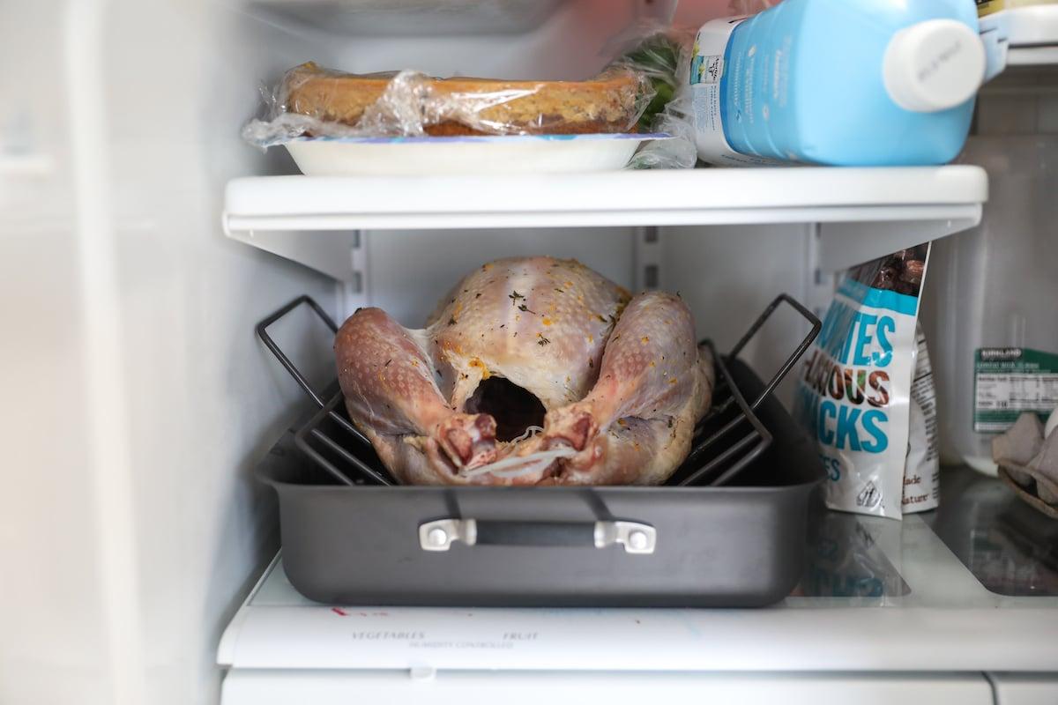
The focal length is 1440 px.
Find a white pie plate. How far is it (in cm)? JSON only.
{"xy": [465, 153], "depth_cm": 82.9}
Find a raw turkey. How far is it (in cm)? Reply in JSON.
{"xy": [528, 381], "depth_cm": 90.4}
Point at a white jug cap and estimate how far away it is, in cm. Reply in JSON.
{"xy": [933, 65], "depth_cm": 75.5}
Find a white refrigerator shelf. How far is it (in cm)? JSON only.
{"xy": [609, 197], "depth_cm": 81.7}
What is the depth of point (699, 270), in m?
1.17
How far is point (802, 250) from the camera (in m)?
1.16
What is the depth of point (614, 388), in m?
0.86
